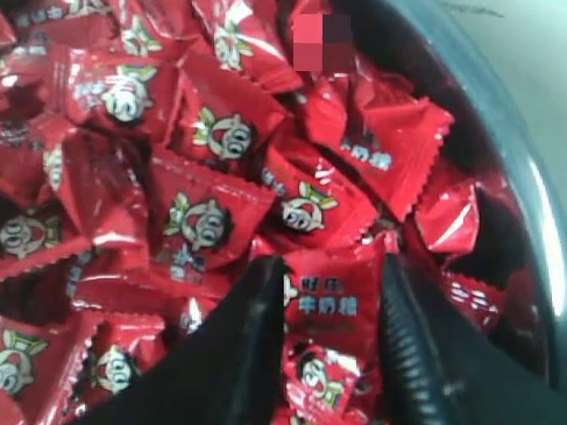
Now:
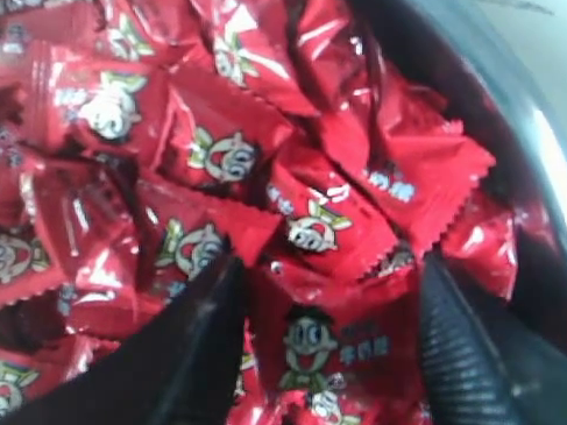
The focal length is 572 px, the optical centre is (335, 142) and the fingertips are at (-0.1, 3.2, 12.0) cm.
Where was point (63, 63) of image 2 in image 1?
[81, 64]
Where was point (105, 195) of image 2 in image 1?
[122, 165]
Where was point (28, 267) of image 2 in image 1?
[42, 245]
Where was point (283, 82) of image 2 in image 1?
[274, 58]
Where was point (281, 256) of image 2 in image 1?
[275, 233]
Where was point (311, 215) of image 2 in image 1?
[301, 196]
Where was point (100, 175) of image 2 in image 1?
[117, 149]
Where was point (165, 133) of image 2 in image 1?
[174, 115]
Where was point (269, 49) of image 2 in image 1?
[262, 31]
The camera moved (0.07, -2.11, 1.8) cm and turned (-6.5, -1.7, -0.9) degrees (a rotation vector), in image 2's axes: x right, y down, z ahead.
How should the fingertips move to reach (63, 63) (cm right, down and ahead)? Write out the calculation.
In image 1: (81, 64)
Lens distortion: small
Without the rotation = (81, 64) rotated by (6.5, 1.7, 0.9) degrees = (97, -6)
Parallax in y = -6 − 63 = -69 px
Pixels from centre = -6 − 142 = -148 px
Depth = (focal length × move down − pixels from centre × move ahead) / parallax = (572 × (-2.11) − (-148) × 1.8) / (-69) = (-1206.92 − (-266.4)) / (-69) = -940.52 / (-69) = 13.6 cm
Right of the camera = (x − centre x) × depth / focal length = (63 − 335) × 13.6 / 572 = -6.5 cm
Down from the camera = (y − centre y) × depth / focal length = (63 − 142) × 13.6 / 572 = -1.9 cm
Offset = (right, down, depth) − fingertips = (-6.5, -1.9, 13.6) − (-0.1, 3.2, 12.0) = (-6.4, -5.1, 1.6) cm
Would closing now pinch that exact spot? no
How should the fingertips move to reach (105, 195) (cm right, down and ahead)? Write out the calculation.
In image 1: (122, 165)
Lens distortion: small
Without the rotation = (122, 165) rotated by (6.5, 1.7, 0.9) degrees = (141, 97)
Parallax in y = 97 − 195 = -98 px
Pixels from centre = 97 − 142 = -45 px
Depth = (focal length × move down − pixels from centre × move ahead) / parallax = (572 × (-2.11) − (-45) × 1.8) / (-98) = (-1206.92 − (-81)) / (-98) = -1125.92 / (-98) = 11.5 cm
Right of the camera = (x − centre x) × depth / focal length = (105 − 335) × 11.5 / 572 = -4.6 cm
Down from the camera = (y − centre y) × depth / focal length = (195 − 142) × 11.5 / 572 = 1.1 cm
Offset = (right, down, depth) − fingertips = (-4.6, 1.1, 11.5) − (-0.1, 3.2, 12.0) = (-4.5, -2.1, -0.5) cm
Would closing now pinch that exact spot? no
